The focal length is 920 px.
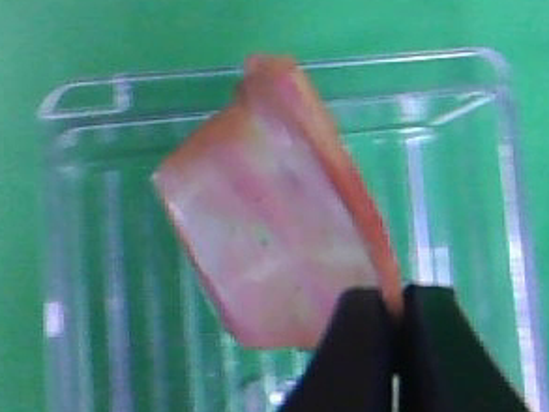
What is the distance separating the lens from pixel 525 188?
32.3 cm

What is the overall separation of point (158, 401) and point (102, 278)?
0.041 m

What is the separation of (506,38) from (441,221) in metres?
0.072

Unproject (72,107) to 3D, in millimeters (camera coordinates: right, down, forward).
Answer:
(-53, -27, 254)

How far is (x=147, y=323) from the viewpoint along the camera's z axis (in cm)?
29.5

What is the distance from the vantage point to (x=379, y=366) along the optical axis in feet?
0.317

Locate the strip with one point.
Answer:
(278,212)

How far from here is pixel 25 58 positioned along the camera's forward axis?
0.291 m

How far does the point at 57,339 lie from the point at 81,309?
1.1cm

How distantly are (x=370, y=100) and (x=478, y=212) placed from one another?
5.8cm

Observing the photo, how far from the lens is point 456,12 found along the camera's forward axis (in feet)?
1.048

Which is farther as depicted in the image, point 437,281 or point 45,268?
point 437,281

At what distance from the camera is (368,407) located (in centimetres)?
8.9

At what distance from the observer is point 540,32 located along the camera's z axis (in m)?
0.326

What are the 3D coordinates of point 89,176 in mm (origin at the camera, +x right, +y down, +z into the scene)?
(-56, -9, 293)

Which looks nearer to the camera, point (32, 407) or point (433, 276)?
point (32, 407)

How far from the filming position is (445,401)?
0.089 m
